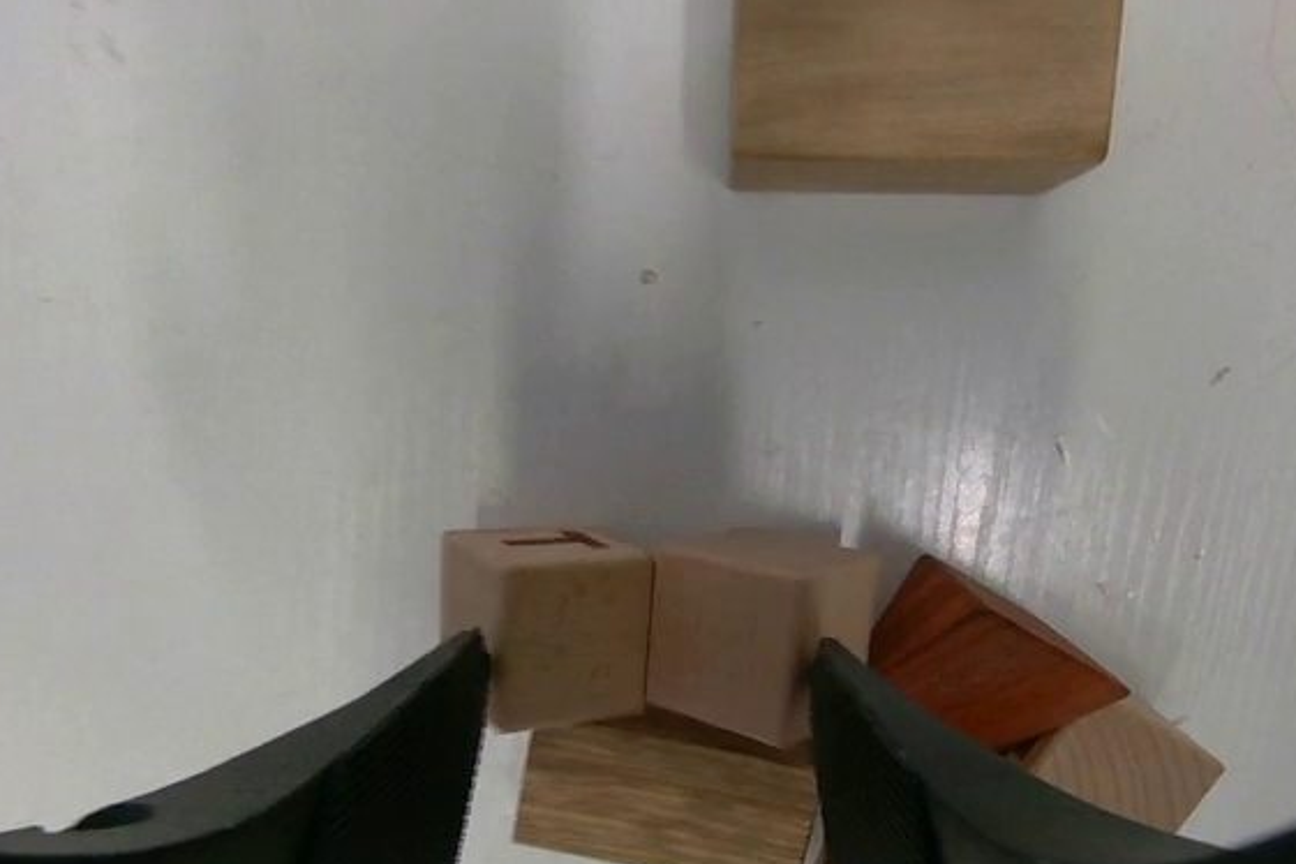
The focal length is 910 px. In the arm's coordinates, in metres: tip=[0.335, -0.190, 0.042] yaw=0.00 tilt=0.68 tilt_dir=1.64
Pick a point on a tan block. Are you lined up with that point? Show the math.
Tan block: pixel (557, 601)
Spot straight below the gripper: (648, 646)
Error right in the picture ≈ -0.014 m
Error up in the picture ≈ 0.009 m
Picture right, in the arm's axes = (cos(yaw), sin(yaw)) = (cos(0.00), sin(0.00)) = (1.000, 0.000)
Picture up, in the arm's axes = (-sin(yaw), cos(yaw)) = (0.000, 1.000)
Move = error right × picture right + error up × picture up = -0.014 × (1.000, 0.000) + 0.009 × (0.000, 1.000) = (-0.014, 0.009) m
Goal = tip + move = (0.335, -0.190) + (-0.014, 0.009) = (0.321, -0.181) m
Distance to move = √((-0.014)² + 0.009²) = 0.017 m
Lined up (within 0.02 m)? 0.017 < 0.02, so yes
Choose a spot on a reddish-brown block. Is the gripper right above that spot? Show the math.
Reddish-brown block: pixel (964, 652)
Spot straight below the gripper: (648, 646)
Error right in the picture ≈ 0.054 m
Error up in the picture ≈ -0.002 m
Picture right, in the arm's axes = (cos(yaw), sin(yaw)) = (cos(0.00), sin(0.00)) = (1.000, 0.000)
Picture up, in the arm's axes = (-sin(yaw), cos(yaw)) = (0.000, 1.000)
Move = error right × picture right + error up × picture up = 0.054 × (1.000, 0.000) + (-0.002) × (0.000, 1.000) = (0.054, -0.002) m
Goal = tip + move = (0.335, -0.190) + (0.054, -0.002) = (0.389, -0.192) m
Distance to move = √(0.054² + (-0.002)²) = 0.054 m
Lined up (within 0.02 m)? 0.054 ≥ 0.02, so no
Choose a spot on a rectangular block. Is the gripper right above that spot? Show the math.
Rectangular block: pixel (872, 91)
Spot straight below the gripper: (648, 646)
Error right in the picture ≈ 0.034 m
Error up in the picture ≈ 0.088 m
Picture right, in the arm's axes = (cos(yaw), sin(yaw)) = (cos(0.00), sin(0.00)) = (1.000, 0.000)
Picture up, in the arm's axes = (-sin(yaw), cos(yaw)) = (0.000, 1.000)
Move = error right × picture right + error up × picture up = 0.034 × (1.000, 0.000) + 0.088 × (0.000, 1.000) = (0.034, 0.088) m
Goal = tip + move = (0.335, -0.190) + (0.034, 0.088) = (0.369, -0.102) m
Distance to move = √(0.034² + 0.088²) = 0.094 m
Lined up (within 0.02 m)? 0.094 ≥ 0.02, so no
